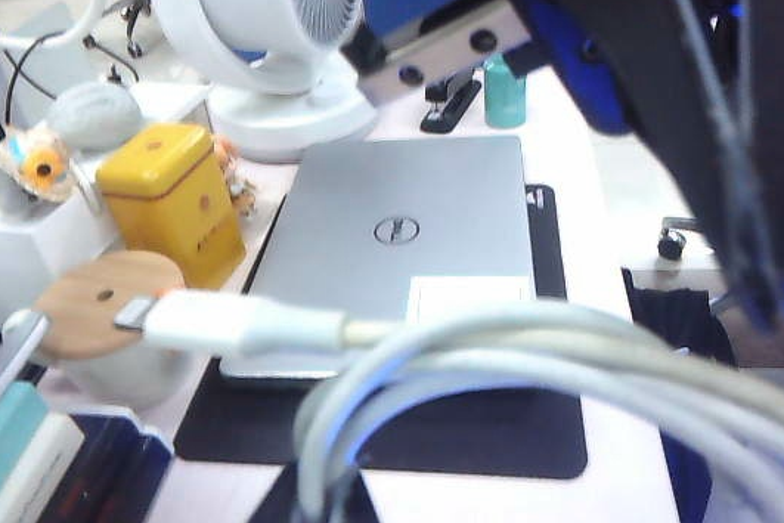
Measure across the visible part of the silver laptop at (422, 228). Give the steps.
True size ≈ 22.7 cm
Opposite edges: (270, 234), (528, 225)
Size in pixels = √((528 − 270)² + (234 − 225)²) = 258 px
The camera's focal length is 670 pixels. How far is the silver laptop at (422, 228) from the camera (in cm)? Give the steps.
Depth = focal length × true size / size in pixels = 670 × 22.7 / 258 = 58.9 cm
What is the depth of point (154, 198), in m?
0.502
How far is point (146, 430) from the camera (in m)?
0.434
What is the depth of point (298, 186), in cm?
65.9
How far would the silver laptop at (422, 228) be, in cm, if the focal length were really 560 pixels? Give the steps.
Depth = focal length × true size / size in pixels = 560 × 22.7 / 258 = 49.3 cm
